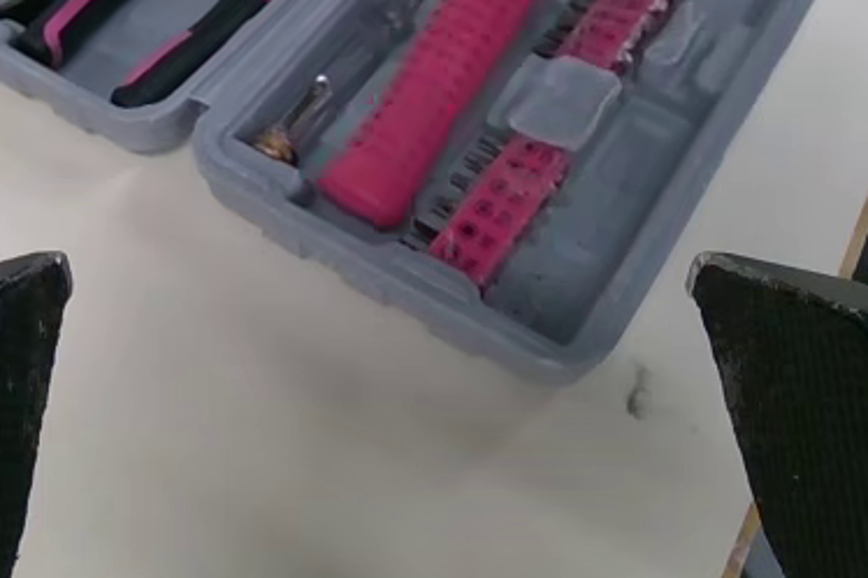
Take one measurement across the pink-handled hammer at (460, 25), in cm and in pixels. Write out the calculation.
Actual span ≈ 2.5 cm
Edges: (434, 9), (505, 53)
Apparent span = √((505 − 434)² + (53 − 9)²) = 84 px
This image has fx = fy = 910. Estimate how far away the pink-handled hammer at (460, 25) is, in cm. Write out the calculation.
Depth = focal length × actual span / apparent span = 910 × 2.5 / 84 = 27.1 cm
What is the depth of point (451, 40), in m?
0.261
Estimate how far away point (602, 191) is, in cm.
24.4
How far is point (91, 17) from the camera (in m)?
0.284
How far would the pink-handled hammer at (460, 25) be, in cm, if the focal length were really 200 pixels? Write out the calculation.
Depth = focal length × actual span / apparent span = 200 × 2.5 / 84 = 6.0 cm
